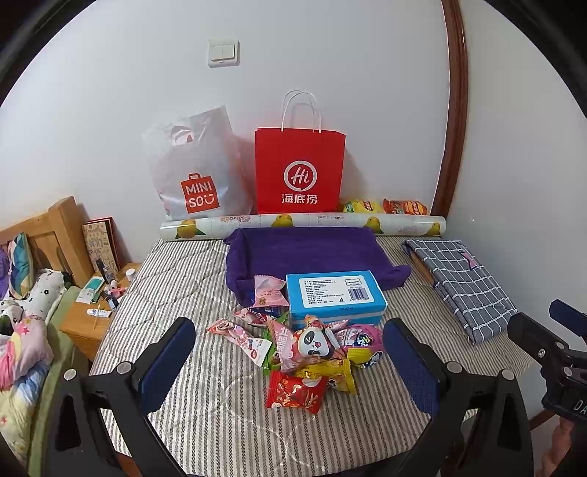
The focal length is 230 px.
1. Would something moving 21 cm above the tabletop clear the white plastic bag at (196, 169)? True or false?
False.
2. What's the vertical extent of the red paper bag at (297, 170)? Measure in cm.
Its top is 26.6 cm up.
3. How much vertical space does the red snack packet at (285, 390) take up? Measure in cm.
It's 3.8 cm tall.
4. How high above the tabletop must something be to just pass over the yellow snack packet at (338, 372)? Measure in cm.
Its top is 6.5 cm up.
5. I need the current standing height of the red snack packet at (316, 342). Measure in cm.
It's 9.3 cm tall.
